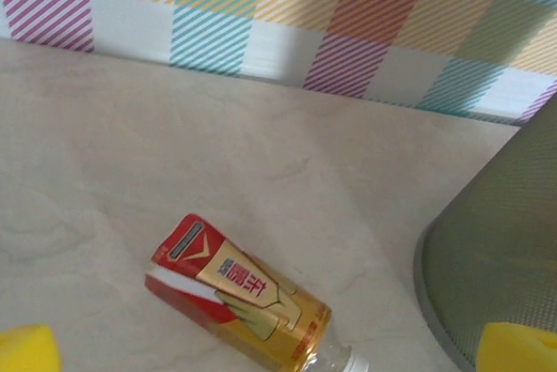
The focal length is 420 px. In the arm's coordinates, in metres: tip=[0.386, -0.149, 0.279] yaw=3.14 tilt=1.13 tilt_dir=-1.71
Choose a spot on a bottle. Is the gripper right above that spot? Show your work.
Bottle: pixel (223, 288)
Going straight down, the gripper lands: below the picture
Gap right in the picture ~ 0.022 m
Gap up in the picture ~ 0.099 m
Picture right, in the arm's axes = (cos(yaw), sin(yaw)) = (cos(3.14), sin(3.14)) = (-1.000, 0.002)
Picture up, in the arm's axes = (-sin(yaw), cos(yaw)) = (-0.002, -1.000)
Move = gap right * picture right + gap up * picture up = 0.022 * (-1.000, 0.002) + 0.099 * (-0.002, -1.000) = (-0.022, -0.099) m
New position = tip + move = (0.386, -0.149) + (-0.022, -0.099) = (0.364, -0.248) m
Distance to move = sqrt((-0.022)**2 + (-0.099)**2) = 0.101 m
Lined up (within 0.02 m)? 0.101 >= 0.02, so no
